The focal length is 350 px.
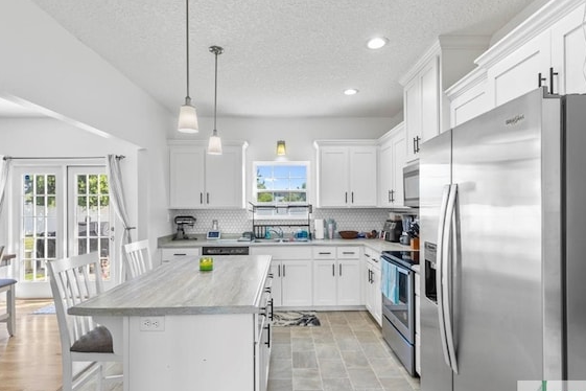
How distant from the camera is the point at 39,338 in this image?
12.0 feet

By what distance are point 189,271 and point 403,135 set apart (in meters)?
2.69

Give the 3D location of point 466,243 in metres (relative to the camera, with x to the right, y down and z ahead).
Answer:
(0.72, 0.20, 1.45)

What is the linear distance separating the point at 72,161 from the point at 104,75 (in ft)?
8.25

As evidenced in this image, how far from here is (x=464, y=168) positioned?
1.51 meters

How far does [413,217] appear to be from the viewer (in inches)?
174

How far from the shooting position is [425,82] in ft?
9.99

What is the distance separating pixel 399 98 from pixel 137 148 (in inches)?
128

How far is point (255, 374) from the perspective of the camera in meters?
1.63

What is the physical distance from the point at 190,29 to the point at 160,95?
182 cm

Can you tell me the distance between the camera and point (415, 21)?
2.47 metres

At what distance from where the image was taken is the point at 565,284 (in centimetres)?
106

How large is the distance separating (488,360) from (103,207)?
16.9ft

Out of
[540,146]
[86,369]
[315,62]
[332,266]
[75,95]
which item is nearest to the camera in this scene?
[540,146]

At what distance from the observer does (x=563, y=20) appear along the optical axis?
1.50 m

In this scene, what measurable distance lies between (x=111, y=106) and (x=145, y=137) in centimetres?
85

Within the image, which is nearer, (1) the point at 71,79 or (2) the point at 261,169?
(1) the point at 71,79

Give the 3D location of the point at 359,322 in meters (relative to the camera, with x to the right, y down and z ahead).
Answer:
(0.80, 1.52, 4.14)

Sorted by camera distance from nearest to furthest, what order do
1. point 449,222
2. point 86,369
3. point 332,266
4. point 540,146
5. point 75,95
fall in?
point 540,146 < point 449,222 < point 86,369 < point 75,95 < point 332,266

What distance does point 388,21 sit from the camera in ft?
8.11

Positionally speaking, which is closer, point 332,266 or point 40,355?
point 40,355

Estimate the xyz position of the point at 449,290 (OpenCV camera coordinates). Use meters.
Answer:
(0.68, 0.41, 1.50)

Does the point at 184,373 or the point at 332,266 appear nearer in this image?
the point at 184,373
